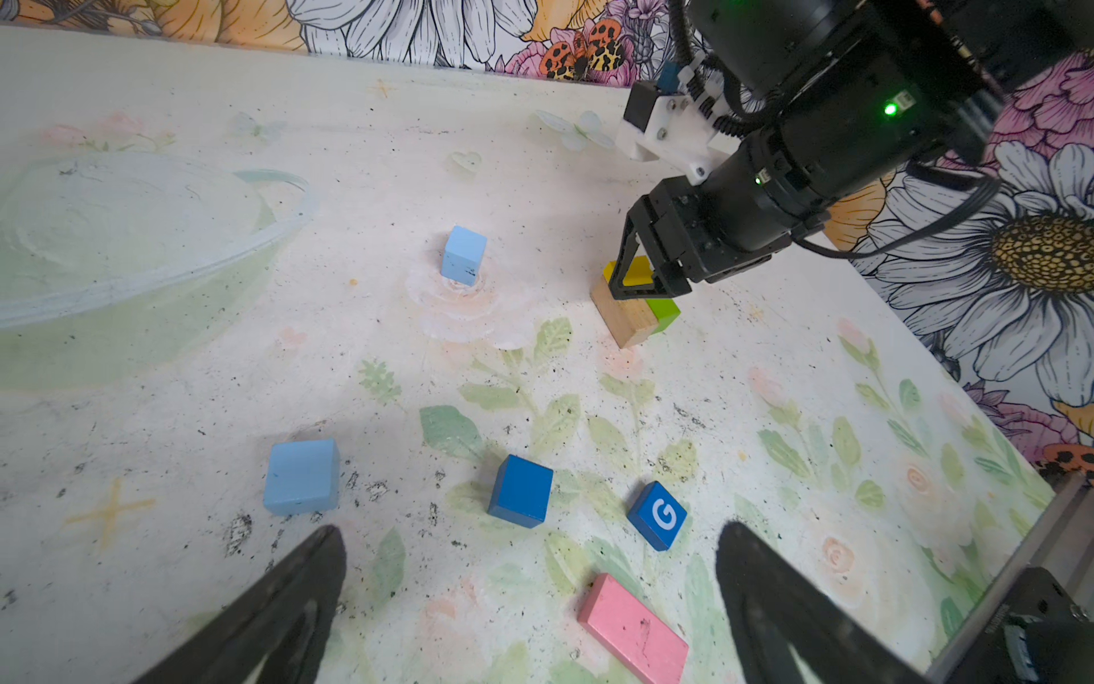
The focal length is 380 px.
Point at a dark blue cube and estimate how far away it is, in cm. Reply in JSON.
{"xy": [520, 491], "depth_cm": 23.0}
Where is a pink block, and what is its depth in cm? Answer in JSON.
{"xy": [633, 627], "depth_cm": 22.5}
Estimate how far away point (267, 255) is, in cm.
29.4
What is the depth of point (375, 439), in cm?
24.9
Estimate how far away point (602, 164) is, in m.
0.498
